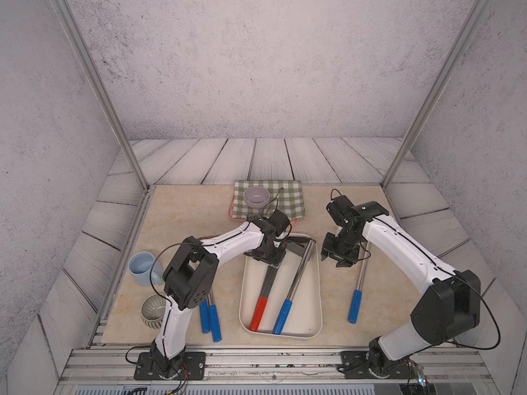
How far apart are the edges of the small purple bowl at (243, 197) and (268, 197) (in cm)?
11.0
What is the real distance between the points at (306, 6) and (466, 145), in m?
0.655
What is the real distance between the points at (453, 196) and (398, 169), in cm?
34.0
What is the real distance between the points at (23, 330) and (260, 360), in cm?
61.8
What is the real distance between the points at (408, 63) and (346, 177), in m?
0.521
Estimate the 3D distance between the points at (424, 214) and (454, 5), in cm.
68.1
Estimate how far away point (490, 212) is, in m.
0.724
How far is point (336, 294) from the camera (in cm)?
89.1
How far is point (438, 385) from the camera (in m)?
0.720
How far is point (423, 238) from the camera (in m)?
1.002
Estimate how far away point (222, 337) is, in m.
0.808
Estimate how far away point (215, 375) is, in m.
0.737
